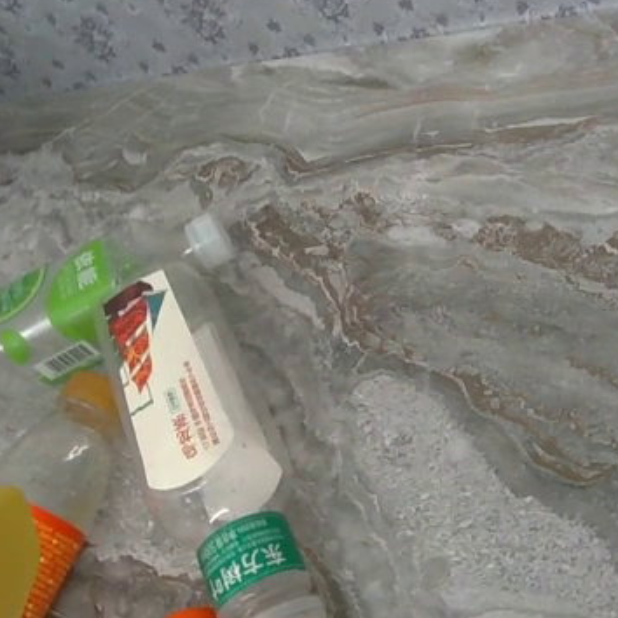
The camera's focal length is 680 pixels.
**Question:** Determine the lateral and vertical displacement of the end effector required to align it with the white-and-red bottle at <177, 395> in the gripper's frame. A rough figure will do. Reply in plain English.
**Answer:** The in-plane displacement from the gripper axis to the white-and-red bottle at <177, 395> amounts to 8 centimetres left and 12 centimetres down.

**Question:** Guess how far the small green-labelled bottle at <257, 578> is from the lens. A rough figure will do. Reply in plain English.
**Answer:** The small green-labelled bottle at <257, 578> lies at roughly 27 centimetres from the camera.

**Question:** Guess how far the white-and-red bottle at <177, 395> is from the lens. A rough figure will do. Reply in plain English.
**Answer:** The white-and-red bottle at <177, 395> lies at roughly 31 centimetres from the camera.

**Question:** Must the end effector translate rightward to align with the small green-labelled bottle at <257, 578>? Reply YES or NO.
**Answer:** NO

